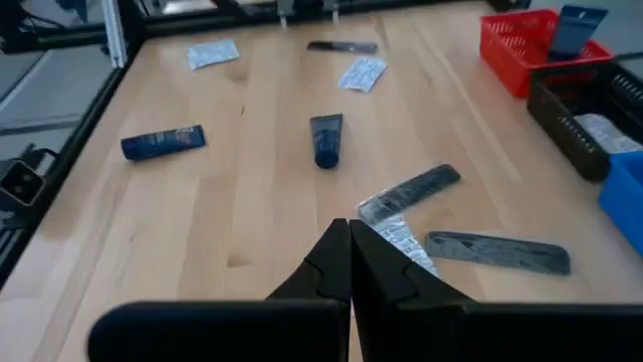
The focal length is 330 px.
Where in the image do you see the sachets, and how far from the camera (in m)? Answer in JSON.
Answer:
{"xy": [411, 191], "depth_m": 0.364}

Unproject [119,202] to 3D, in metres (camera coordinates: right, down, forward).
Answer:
(-0.243, 0.029, 0.392)

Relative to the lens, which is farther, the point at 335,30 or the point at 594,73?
the point at 335,30

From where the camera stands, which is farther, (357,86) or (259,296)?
(357,86)

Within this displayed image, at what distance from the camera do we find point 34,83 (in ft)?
7.137

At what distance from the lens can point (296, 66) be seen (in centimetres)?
55.8

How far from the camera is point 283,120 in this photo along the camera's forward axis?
0.467m

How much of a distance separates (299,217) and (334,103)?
205 mm

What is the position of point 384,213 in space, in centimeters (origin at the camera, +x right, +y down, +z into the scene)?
(6.8, 3.7, 34.8)

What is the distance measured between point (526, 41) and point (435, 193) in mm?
359

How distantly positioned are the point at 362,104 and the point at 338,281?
0.434 m

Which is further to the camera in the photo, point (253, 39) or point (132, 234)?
point (253, 39)

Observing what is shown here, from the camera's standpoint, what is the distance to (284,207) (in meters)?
0.367

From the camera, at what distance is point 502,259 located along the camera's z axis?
0.304 meters

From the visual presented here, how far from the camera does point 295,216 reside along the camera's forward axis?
0.357 metres

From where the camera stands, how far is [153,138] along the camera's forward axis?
16.95 inches

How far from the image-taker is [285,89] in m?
0.516

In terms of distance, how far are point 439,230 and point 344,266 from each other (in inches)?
11.25
